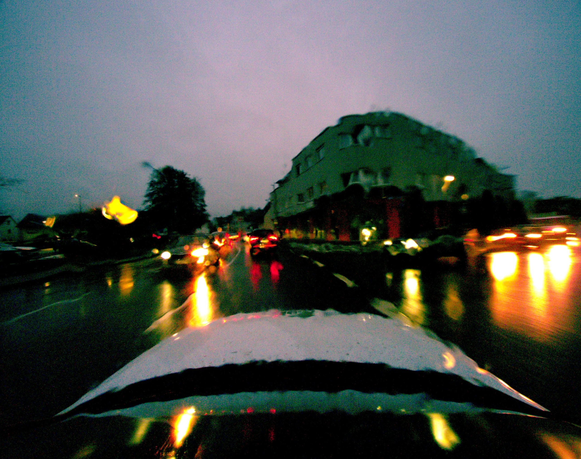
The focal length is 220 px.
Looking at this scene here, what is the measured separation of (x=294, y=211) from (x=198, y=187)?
3520 cm

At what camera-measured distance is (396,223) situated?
58.0 feet

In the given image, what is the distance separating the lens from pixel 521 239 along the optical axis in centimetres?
1495

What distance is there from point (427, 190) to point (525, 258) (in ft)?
27.3

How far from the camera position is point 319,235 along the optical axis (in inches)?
912

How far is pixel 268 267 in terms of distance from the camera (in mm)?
13354

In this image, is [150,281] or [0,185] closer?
[150,281]

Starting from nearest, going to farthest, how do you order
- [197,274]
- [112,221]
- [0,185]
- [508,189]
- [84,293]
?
[84,293]
[197,274]
[0,185]
[112,221]
[508,189]

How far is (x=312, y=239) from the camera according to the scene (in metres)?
24.3

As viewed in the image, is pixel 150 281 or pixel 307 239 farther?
pixel 307 239

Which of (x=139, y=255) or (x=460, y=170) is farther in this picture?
(x=460, y=170)

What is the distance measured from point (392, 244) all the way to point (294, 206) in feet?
67.4

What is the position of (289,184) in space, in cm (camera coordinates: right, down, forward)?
(-66, -603, 3057)

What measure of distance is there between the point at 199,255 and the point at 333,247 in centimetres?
882

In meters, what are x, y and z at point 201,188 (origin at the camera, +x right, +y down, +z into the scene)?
(-23.27, -9.78, 54.23)

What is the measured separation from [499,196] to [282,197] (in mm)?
29902

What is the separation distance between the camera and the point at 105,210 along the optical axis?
2752cm

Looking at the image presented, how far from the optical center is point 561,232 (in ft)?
60.4

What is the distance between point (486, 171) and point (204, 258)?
3671 centimetres

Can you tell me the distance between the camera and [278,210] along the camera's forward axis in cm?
3698

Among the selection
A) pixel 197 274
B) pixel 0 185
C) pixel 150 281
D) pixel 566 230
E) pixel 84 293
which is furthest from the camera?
pixel 566 230

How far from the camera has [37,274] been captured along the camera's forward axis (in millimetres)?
9458

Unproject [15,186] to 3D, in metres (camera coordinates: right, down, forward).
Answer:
(-18.91, -2.76, 14.71)
